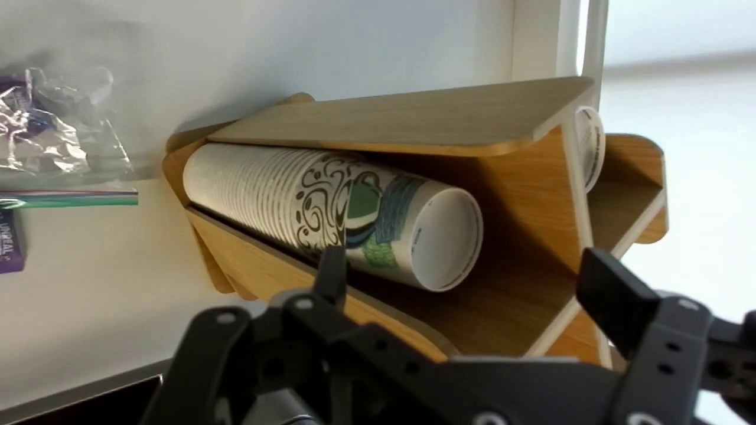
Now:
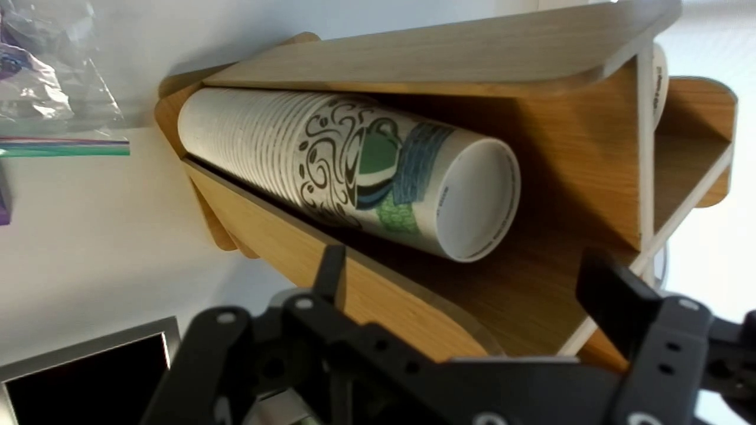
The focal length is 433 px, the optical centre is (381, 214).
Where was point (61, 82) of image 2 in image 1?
[81, 140]
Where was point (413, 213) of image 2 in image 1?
[392, 250]
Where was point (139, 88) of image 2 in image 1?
[149, 144]
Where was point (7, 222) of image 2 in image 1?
[20, 268]
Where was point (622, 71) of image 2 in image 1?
[550, 136]
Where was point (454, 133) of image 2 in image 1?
[425, 184]
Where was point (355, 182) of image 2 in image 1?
[344, 225]
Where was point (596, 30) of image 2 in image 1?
[533, 103]
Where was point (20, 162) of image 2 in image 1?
[36, 213]
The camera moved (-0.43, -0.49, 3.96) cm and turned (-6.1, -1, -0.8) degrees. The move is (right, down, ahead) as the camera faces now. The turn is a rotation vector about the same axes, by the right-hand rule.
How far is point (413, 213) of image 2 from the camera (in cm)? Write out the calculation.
Same point in image 1: (392, 250)
Lens distortion: small
Without the rotation = (392, 250) rotated by (6.1, 1, 0.8) degrees = (399, 204)
Disparity in x = 399 - 413 = -14 px
Pixels from centre = 399 - 381 = 18 px
Depth = (focal length * move right - pixels from centre * move ahead) / disparity = (433 * (-0.43) - 18 * 3.96) / (-14) = (-186.19 - 71.28) / (-14) = -257.47 / (-14) = 18.4 cm
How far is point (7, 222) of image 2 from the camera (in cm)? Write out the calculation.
Same point in image 1: (20, 268)
Lens distortion: small
Without the rotation = (20, 268) rotated by (6.1, 1, 0.8) degrees = (35, 216)
Disparity in x = 35 - 7 = 28 px
Pixels from centre = 35 - 381 = -346 px
Depth = (focal length * move right - pixels from centre * move ahead) / disparity = (433 * (-0.43) - (-346) * 3.96) / 28 = (-186.19 - (-1370.16)) / 28 = 1183.97 / 28 = 42.3 cm
